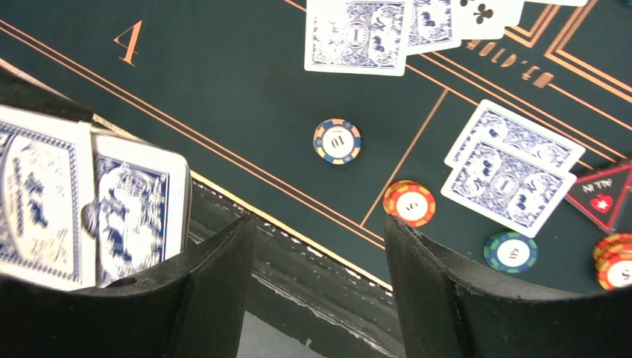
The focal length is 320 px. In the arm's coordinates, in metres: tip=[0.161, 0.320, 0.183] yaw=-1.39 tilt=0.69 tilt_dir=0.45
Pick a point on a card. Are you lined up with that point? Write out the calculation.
Card: pixel (501, 184)
Where the gripper would land if it went straight down: (356, 184)
Gap right in the image: about 0.128 m
Gap up in the image: about 0.005 m
Image right, in the arm's axes = (cos(yaw), sin(yaw)) = (cos(-1.39), sin(-1.39)) = (0.180, -0.984)
Image up, in the arm's axes = (-sin(yaw), cos(yaw)) = (0.984, 0.180)
Move = gap right * image right + gap up * image up = 0.128 * (0.180, -0.984) + 0.005 * (0.984, 0.180) = (0.028, -0.125) m
Target = tip + move = (0.161, 0.320) + (0.028, -0.125) = (0.189, 0.195) m
Distance to move = sqrt(0.028^2 + (-0.125)^2) = 0.128 m
Lined up (within 0.02 m)? 0.128 >= 0.02, so no
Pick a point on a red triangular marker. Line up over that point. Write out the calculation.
Red triangular marker: pixel (600, 190)
Where the gripper would land if it went straight down: (356, 184)
Gap right in the image: about 0.205 m
Gap up in the image: about 0.003 m
Image right, in the arm's axes = (cos(yaw), sin(yaw)) = (cos(-1.39), sin(-1.39)) = (0.180, -0.984)
Image up, in the arm's axes = (-sin(yaw), cos(yaw)) = (0.984, 0.180)
Move = gap right * image right + gap up * image up = 0.205 * (0.180, -0.984) + 0.003 * (0.984, 0.180) = (0.040, -0.201) m
Target = tip + move = (0.161, 0.320) + (0.040, -0.201) = (0.201, 0.119) m
Distance to move = sqrt(0.040^2 + (-0.201)^2) = 0.205 m
Already lined up (within 0.02 m)? 0.205 >= 0.02, so no
